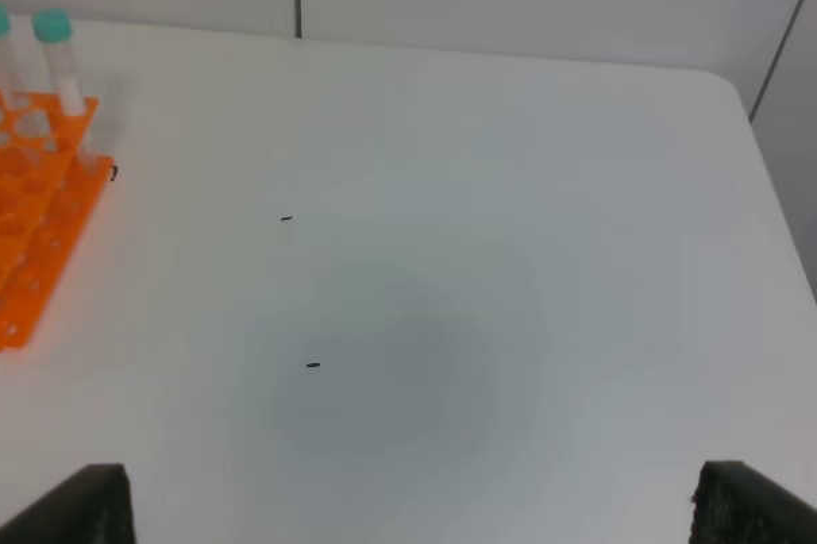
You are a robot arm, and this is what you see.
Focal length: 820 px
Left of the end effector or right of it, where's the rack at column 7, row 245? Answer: Left
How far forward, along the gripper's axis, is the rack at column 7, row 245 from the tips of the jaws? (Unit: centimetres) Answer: Approx. 32.5 cm
